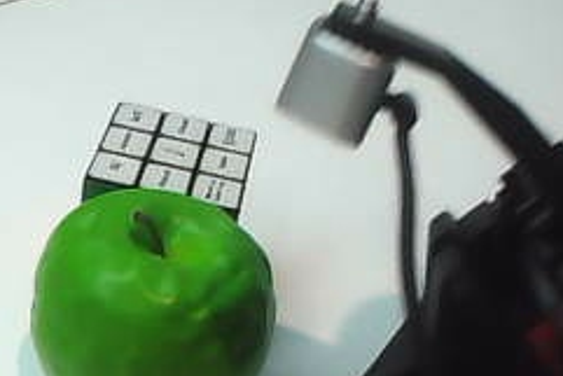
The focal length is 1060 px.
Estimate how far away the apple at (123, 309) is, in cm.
33.3
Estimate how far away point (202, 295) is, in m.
0.32
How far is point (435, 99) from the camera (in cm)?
57.8
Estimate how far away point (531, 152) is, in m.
0.25
